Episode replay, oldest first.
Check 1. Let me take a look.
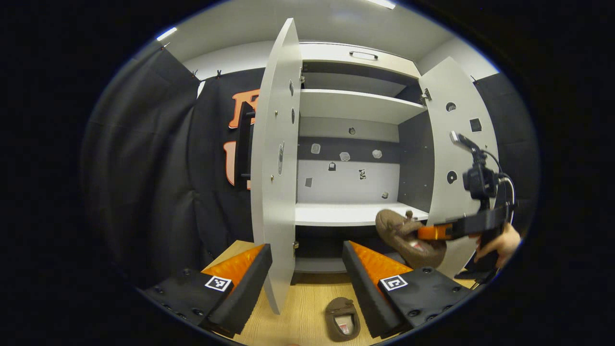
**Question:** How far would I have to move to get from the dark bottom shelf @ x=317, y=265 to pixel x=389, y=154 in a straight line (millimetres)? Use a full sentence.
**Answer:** A string stretched from the dark bottom shelf @ x=317, y=265 to pixel x=389, y=154 would measure 653mm.

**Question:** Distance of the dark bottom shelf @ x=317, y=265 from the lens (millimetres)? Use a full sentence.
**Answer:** The dark bottom shelf @ x=317, y=265 has a depth from the camera of 445mm.

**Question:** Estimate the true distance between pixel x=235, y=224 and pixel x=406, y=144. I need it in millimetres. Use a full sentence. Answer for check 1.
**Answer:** In the real scene, pixel x=235, y=224 and pixel x=406, y=144 are separated by 1172mm, point to point.

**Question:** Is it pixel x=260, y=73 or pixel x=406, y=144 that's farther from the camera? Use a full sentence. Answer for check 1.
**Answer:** Depth comparison of pixel x=260, y=73 and pixel x=406, y=144: the farther is pixel x=260, y=73.

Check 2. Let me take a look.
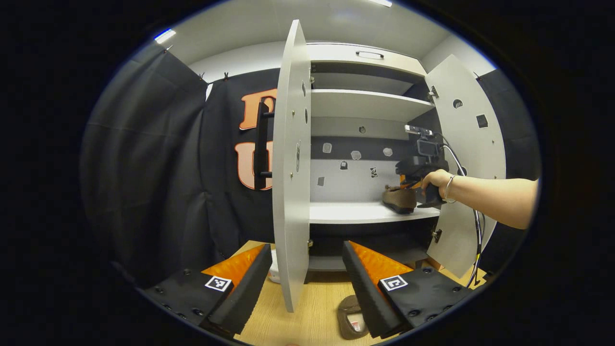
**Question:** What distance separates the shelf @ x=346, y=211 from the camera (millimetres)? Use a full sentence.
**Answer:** The camera depth at the shelf @ x=346, y=211 is 510mm.

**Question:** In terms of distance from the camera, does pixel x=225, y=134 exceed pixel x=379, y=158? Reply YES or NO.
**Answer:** YES

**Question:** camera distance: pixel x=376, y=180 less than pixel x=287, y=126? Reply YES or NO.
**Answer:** NO

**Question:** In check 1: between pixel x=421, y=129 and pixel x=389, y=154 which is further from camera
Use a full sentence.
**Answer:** In terms of distance to the camera, between pixel x=421, y=129 and pixel x=389, y=154 the larger belongs to pixel x=389, y=154.

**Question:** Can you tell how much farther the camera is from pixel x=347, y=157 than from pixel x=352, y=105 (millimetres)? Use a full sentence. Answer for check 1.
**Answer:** How much farther pixel x=347, y=157 is than pixel x=352, y=105 from the camera: 176mm.

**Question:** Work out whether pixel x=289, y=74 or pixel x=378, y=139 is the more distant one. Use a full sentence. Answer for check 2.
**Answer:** Between pixel x=378, y=139 and pixel x=289, y=74, the one that lies farther from the camera is pixel x=378, y=139.

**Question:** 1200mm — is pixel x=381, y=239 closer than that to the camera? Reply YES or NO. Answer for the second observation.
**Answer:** YES

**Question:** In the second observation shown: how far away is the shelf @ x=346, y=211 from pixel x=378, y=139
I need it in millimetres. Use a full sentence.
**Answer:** The direct distance between pixel x=378, y=139 and the shelf @ x=346, y=211 works out to 445mm.

